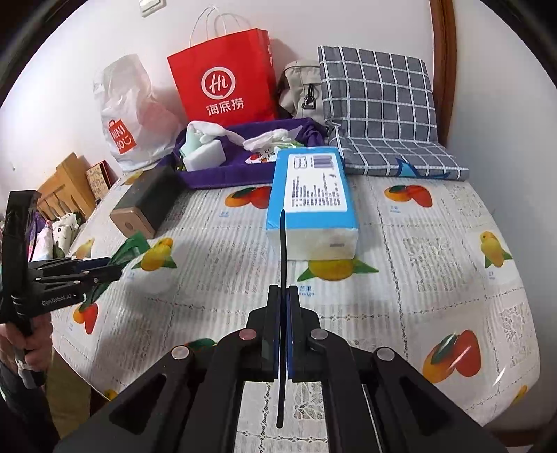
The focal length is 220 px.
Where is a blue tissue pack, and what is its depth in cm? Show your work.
Position in the image: (310, 187)
Opposite edges: (269, 203), (352, 203)
Size in pixels = 352 - 269 = 83 px
True size ≈ 8.6 cm
Distance from the camera = focal length · true size / size in pixels = 220 · 8.6 / 83 = 22.8 cm
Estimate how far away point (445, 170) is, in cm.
28.8
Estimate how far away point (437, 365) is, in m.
0.134
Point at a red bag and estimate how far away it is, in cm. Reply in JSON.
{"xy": [225, 76], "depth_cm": 37.3}
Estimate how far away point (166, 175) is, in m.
0.321
